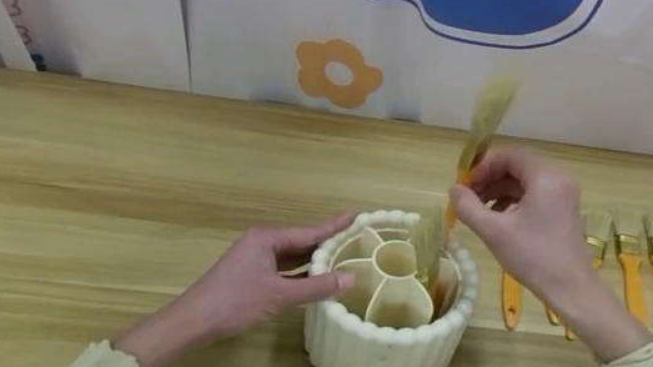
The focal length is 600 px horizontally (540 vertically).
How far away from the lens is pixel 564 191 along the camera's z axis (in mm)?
355

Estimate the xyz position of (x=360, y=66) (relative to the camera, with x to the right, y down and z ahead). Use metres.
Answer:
(0.039, -0.147, 0.675)

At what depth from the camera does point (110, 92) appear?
736mm

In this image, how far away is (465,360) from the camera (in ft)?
1.67

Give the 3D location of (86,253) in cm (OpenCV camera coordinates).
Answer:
(-20.6, 6.7, 56.9)

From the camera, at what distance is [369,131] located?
713 mm

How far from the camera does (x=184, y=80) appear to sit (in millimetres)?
734

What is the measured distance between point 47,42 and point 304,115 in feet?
1.04

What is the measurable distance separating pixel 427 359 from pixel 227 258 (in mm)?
160

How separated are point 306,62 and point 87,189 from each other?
10.54 inches

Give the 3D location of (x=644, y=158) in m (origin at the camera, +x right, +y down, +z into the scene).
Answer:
(0.397, -0.034, 0.700)

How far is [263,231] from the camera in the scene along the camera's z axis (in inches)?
16.95

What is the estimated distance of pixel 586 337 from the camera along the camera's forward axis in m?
0.34

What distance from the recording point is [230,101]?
74.1 centimetres

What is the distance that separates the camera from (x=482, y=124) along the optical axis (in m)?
0.34

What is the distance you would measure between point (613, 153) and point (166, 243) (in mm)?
521
